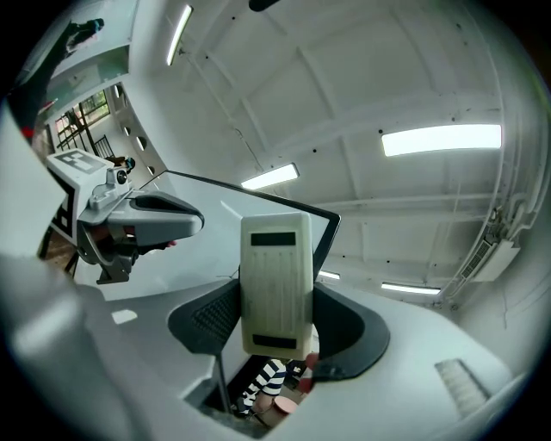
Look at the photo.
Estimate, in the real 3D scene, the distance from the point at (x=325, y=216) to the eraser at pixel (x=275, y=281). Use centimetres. Around 21.9cm, point to point.
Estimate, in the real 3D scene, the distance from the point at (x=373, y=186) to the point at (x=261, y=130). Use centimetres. Around 232.6cm, point to point.
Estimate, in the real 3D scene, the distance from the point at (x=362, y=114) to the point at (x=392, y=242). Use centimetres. Around 225.1cm, point to point.
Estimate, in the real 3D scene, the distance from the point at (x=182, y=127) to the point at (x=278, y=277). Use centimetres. Around 399.9cm, point to point.
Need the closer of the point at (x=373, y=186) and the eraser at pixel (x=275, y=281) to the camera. The eraser at pixel (x=275, y=281) sits closer.
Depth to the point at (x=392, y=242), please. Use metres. Looks like 2.014m.
